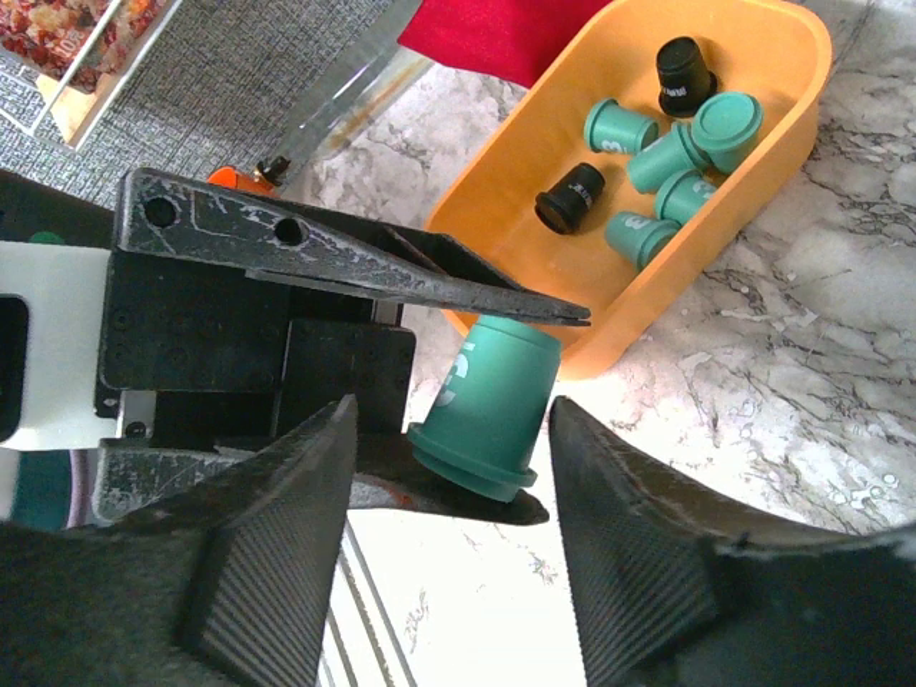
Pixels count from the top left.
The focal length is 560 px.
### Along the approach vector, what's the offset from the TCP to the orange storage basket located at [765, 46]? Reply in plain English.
The forward offset of the orange storage basket located at [765, 46] from the gripper's fingertips along the gripper's pointing direction is 25.1 cm.

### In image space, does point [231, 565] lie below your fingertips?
Yes.

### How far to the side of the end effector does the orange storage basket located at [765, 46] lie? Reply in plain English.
The sideways correction needed to align the end effector with the orange storage basket located at [765, 46] is 17.7 cm right.

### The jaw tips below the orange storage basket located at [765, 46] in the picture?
Yes.

